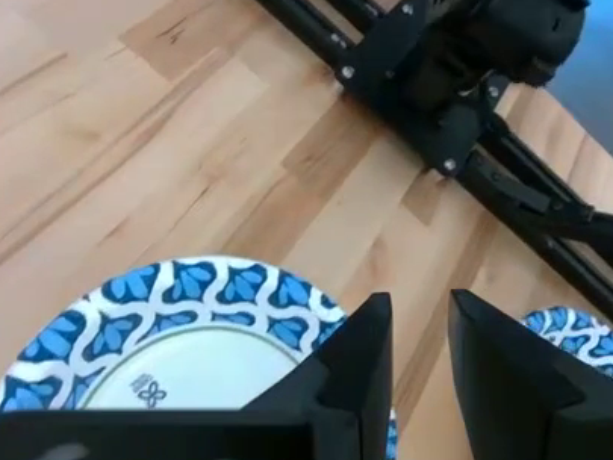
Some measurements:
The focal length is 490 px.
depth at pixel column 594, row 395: 5.6 centimetres.
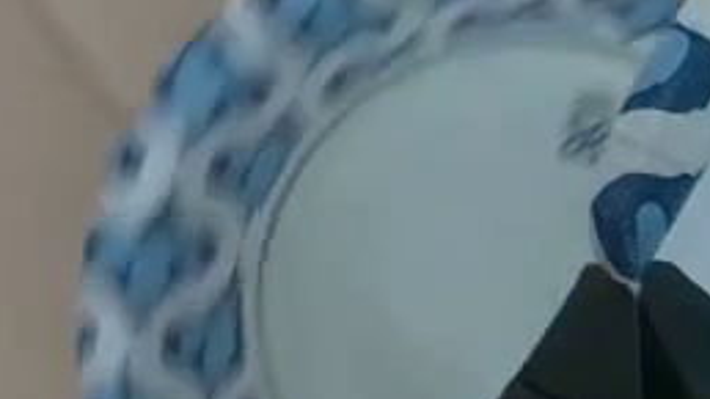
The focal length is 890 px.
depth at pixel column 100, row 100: 22.3 centimetres.
